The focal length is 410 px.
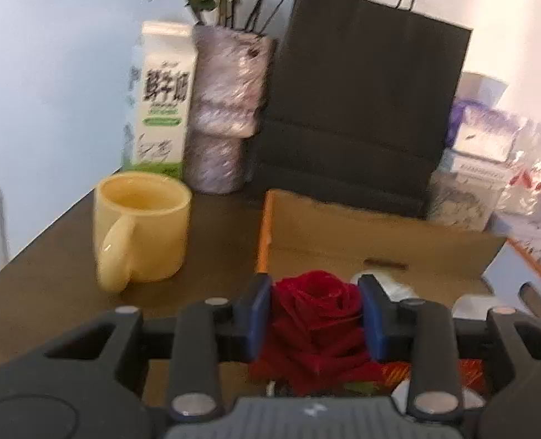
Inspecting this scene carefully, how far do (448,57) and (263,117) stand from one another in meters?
0.278

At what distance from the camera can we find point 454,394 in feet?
0.202

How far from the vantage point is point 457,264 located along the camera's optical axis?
514mm

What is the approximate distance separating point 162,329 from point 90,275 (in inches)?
12.59

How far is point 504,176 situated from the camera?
0.522 metres

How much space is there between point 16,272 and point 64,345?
340 mm

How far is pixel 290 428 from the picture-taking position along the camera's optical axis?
5.7 centimetres

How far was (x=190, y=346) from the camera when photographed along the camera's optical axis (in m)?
0.083

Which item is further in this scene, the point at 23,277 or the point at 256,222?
the point at 256,222

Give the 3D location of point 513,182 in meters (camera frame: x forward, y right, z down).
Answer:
(0.633, 0.423, -0.059)

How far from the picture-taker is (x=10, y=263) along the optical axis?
35.8 centimetres

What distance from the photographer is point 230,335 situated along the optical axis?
10.0 cm

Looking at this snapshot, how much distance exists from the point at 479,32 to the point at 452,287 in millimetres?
434

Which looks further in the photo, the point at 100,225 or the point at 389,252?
the point at 389,252

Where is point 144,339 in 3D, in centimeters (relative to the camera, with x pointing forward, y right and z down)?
(9.7, -3.2, 3.0)

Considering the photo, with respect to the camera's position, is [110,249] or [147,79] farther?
[147,79]

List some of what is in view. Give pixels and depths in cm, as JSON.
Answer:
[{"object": "yellow mug", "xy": [143, 233], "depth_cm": 36.3}, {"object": "milk carton", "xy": [162, 111], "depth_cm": 51.8}, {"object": "black paper bag", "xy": [358, 111], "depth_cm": 55.2}, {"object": "open red cardboard box", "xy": [375, 250], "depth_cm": 50.7}]

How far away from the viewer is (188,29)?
509 mm
